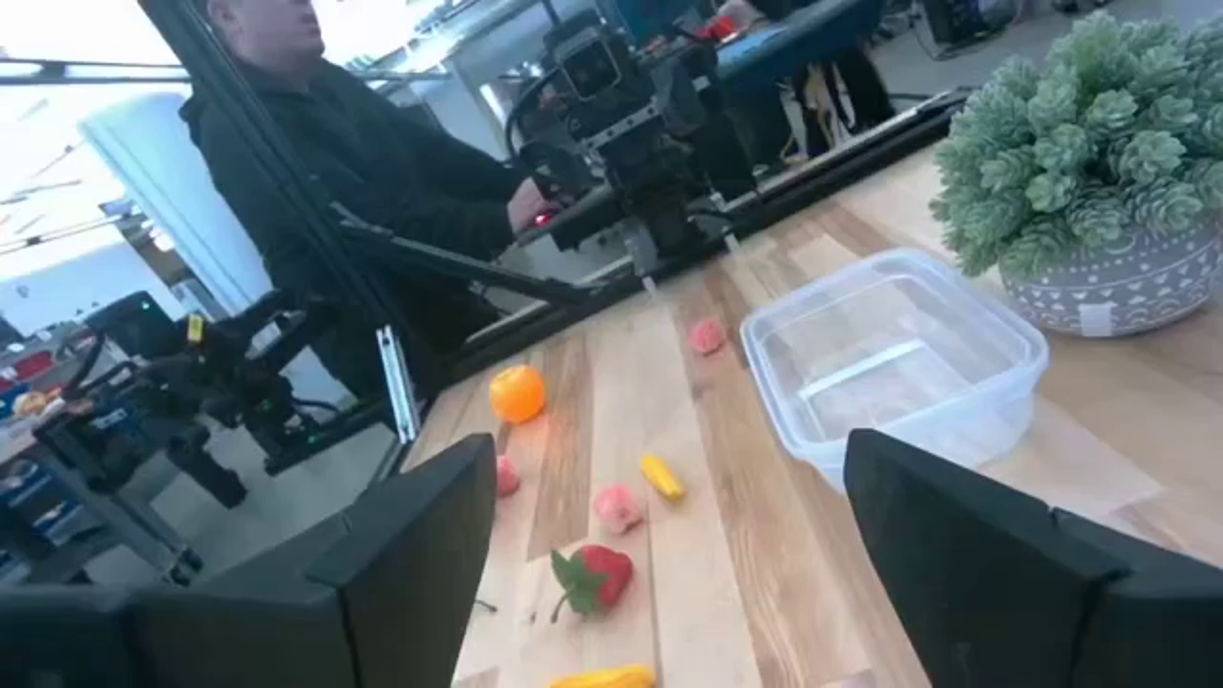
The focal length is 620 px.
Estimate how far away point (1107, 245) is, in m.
0.279
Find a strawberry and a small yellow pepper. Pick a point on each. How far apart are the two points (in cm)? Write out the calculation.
Strawberry: at (593, 574), depth ≈ 32.5 cm
Small yellow pepper: at (656, 469), depth ≈ 40.4 cm
Difference across the image ≈ 5.5 cm
Depth difference = 40.4 - 32.5 = 7.9 cm
Straight-line distance = sqrt(difference across the image^2 + depth difference^2) = sqrt(5.5^2 + 7.9^2) = 9.6 cm
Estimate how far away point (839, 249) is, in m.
0.578
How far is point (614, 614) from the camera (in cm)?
33.0
